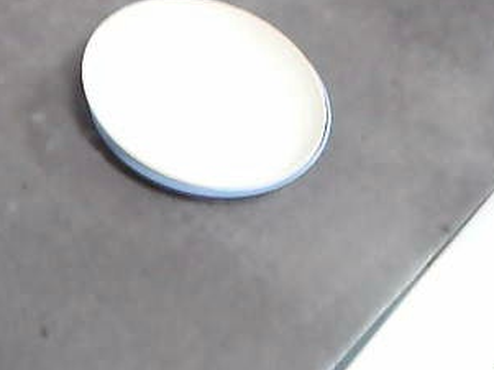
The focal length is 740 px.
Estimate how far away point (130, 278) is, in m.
0.523
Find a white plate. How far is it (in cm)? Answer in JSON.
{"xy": [205, 99], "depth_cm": 61.5}
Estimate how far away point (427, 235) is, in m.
0.586
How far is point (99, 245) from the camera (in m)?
0.534
